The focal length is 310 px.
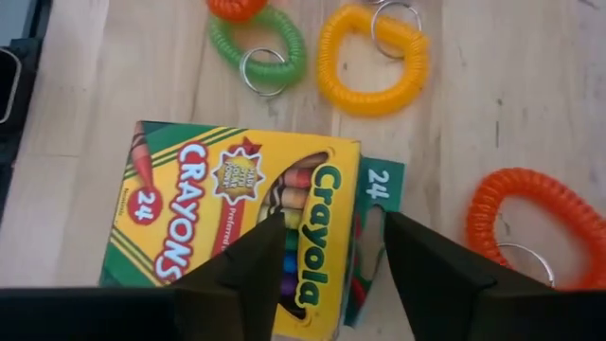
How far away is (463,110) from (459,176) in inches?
1.13

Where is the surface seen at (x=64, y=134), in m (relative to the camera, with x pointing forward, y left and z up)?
(0.173, 0.136, 0.020)

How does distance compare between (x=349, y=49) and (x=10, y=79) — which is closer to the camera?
(x=349, y=49)

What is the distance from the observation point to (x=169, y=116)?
0.16m

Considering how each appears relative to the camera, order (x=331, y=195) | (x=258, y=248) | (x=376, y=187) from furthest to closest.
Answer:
(x=376, y=187) > (x=331, y=195) > (x=258, y=248)

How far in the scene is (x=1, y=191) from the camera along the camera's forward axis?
0.577 ft

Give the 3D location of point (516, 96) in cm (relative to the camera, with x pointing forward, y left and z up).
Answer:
(12.7, -8.9, 3.1)

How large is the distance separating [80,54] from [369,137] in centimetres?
17.7

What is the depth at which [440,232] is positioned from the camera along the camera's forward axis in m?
0.12

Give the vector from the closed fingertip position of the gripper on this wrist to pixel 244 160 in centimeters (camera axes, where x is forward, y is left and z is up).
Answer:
(0.3, 3.2, 2.2)

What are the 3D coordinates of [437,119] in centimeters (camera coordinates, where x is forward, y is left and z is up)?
(13.2, -5.8, 2.2)

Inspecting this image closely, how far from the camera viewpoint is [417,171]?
0.428 ft

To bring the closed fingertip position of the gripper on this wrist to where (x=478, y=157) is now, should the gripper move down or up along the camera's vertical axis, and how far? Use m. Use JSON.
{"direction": "up", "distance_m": 0.024}

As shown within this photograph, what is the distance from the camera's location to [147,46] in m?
0.17

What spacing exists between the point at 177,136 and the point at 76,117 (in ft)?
0.32

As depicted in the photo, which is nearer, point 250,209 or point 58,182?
point 250,209

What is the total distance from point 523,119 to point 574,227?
4.5cm

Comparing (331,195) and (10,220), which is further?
(10,220)

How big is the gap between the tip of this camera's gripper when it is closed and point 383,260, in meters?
0.03

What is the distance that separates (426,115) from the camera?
0.13 meters

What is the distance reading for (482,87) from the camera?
13.0 cm

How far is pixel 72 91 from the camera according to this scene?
17.7 cm

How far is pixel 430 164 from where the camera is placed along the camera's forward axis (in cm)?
13.0

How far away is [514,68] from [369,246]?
3.82 inches

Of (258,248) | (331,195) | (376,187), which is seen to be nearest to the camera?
(258,248)

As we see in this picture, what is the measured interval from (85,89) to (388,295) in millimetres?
195

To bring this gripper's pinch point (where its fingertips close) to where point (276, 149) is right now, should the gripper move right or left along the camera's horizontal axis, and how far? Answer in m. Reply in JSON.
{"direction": "left", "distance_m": 0.021}
